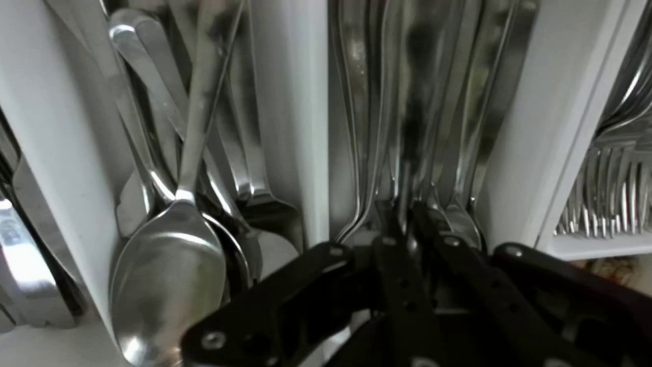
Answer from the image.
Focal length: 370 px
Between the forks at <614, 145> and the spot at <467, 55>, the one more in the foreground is the spot at <467, 55>.
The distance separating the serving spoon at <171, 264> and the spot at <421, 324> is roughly 0.148 m.
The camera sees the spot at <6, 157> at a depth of 0.175 m.
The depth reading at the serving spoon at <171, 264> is 0.190 m.
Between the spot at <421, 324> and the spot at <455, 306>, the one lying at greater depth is the spot at <455, 306>.
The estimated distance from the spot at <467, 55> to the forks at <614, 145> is 0.112 m.
